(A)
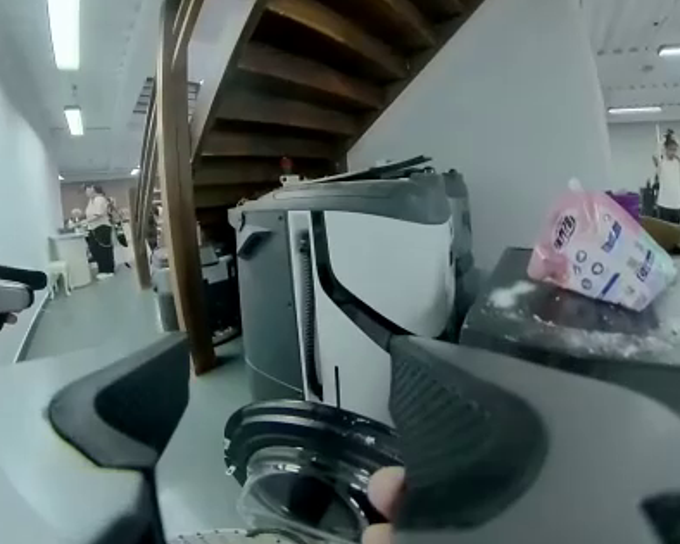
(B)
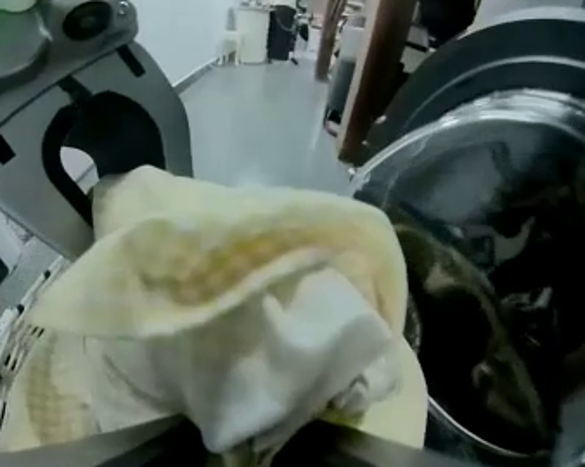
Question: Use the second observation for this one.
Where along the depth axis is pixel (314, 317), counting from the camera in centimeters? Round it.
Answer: 9 centimetres.

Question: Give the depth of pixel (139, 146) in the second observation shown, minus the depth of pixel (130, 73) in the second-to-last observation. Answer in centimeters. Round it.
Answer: -140 centimetres.

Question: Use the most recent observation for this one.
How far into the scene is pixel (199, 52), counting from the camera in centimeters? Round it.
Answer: 260 centimetres.

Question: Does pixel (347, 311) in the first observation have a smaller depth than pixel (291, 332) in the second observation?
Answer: No.

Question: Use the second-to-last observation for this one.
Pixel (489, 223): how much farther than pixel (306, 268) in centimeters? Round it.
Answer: 87 centimetres.

